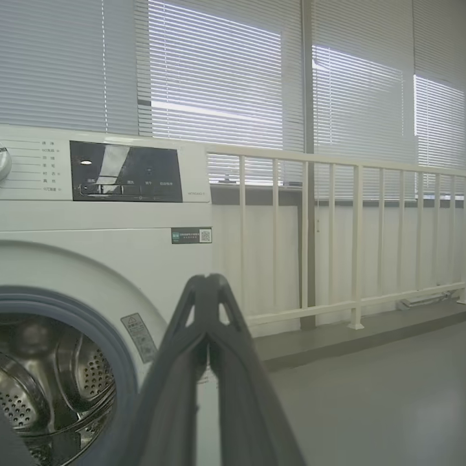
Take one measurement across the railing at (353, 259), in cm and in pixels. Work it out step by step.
True size ≈ 83.1 cm
Endpoints: (352, 326), (356, 160)
Apparent size = √((356 − 352)² + (326 − 160)²) = 166 px
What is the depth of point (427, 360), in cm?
136.1
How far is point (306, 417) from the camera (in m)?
1.06
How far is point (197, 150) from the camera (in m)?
0.51
